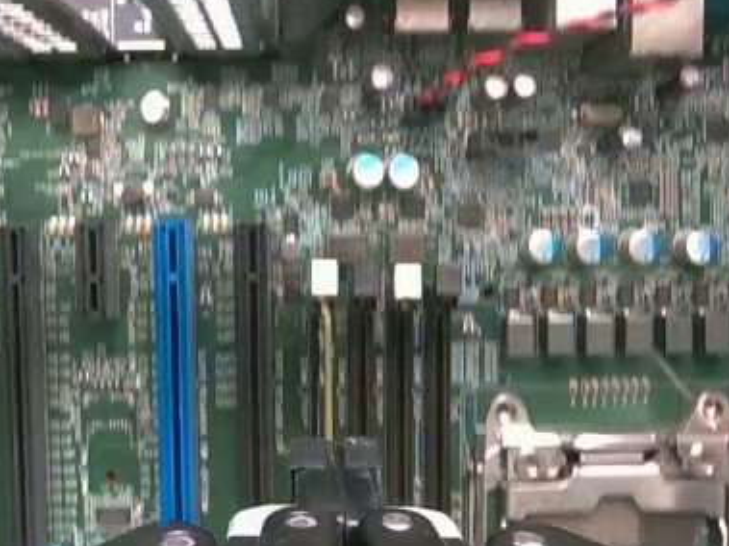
Where along the depth axis is the spot at (x=699, y=147), counting from the camera? Round it.
21 centimeters.
Give an estimate of the distance between the spot at (x=322, y=81) and the processor socket at pixel (x=606, y=470). Round it.
13 centimeters.
Checking: how far is the processor socket at pixel (x=606, y=470) from my camera right now? Round it.
21 centimeters.
Checking: how far is the spot at (x=131, y=291) from my camera right now? Round it.
20 centimeters.
Estimate the true distance between the spot at (x=97, y=304) and the spot at (x=699, y=147). Round it.
17 centimeters.
Kindly provide the distance between the spot at (x=251, y=158) and the spot at (x=395, y=64). Round it.
5 centimeters.
At what distance from the camera does the spot at (x=175, y=404) appear? Round it.
20 centimeters.
